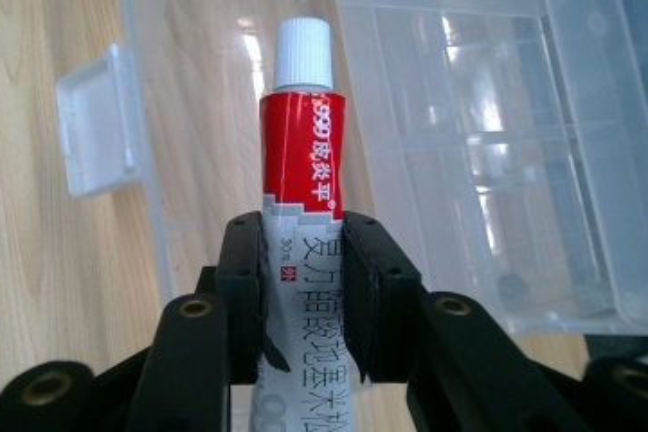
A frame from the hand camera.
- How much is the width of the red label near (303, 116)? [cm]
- 1.8cm
